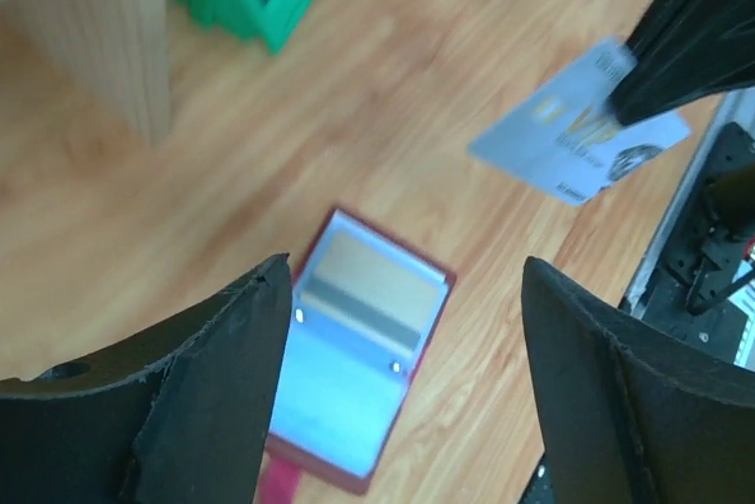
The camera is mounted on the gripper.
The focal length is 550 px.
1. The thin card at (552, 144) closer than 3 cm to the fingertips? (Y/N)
N
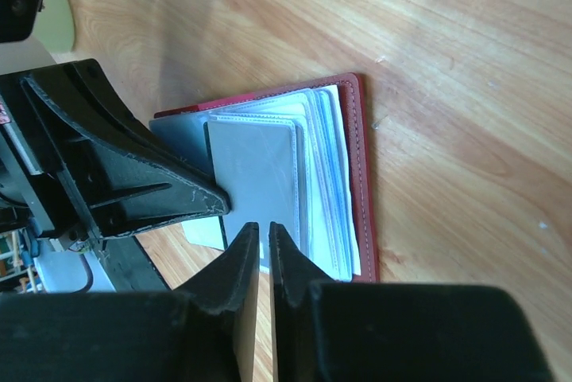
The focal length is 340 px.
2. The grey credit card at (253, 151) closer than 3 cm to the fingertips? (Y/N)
N
